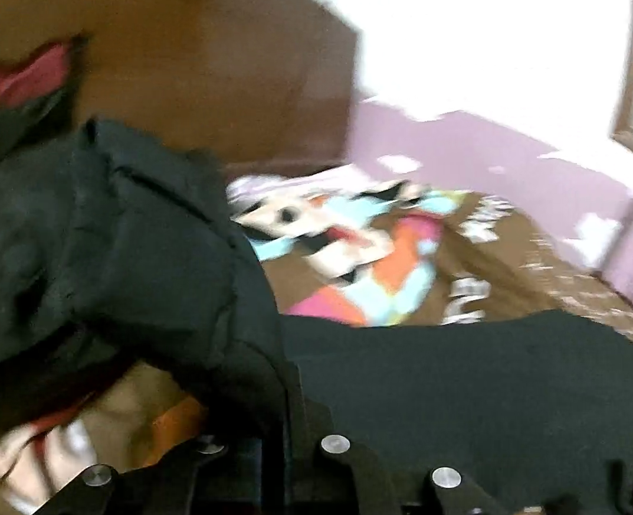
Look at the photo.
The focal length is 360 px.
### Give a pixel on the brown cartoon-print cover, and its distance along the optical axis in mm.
<382, 260>, 560 millimeters

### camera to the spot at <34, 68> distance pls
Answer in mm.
294 millimeters

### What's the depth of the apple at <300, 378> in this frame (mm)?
apple not found

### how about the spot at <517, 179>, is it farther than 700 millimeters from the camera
yes

